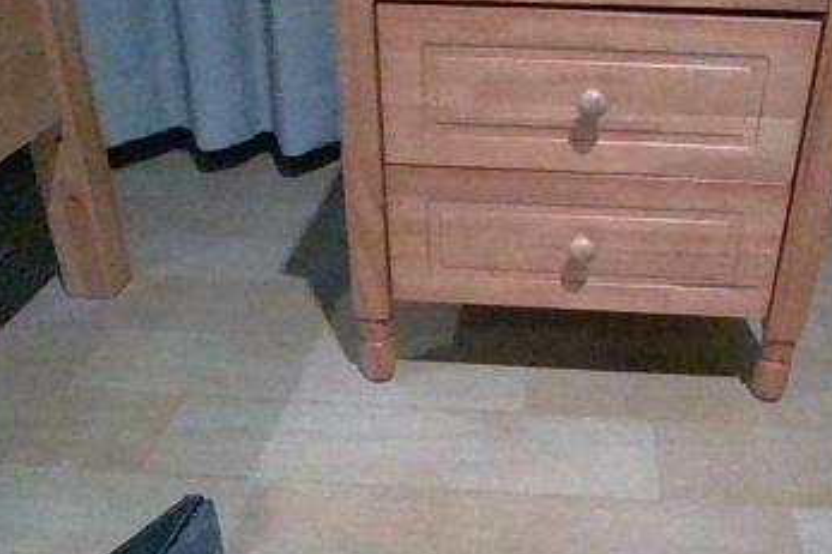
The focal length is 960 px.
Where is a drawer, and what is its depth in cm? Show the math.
Position in the image: (557, 89)
Opposite edges: (381, 83), (805, 101)
Apparent span = √((805 − 381)² + (101 − 83)²) = 424 px
True span ≈ 36.0 cm
Distance from the camera = focal length × true span ÷ apparent span = 960 × 36.0 ÷ 424 = 81.5 cm
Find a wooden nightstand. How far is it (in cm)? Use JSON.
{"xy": [600, 53], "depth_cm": 79.9}
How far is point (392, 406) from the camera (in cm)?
98.0
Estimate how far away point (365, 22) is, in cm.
78.8
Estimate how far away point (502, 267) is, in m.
0.89
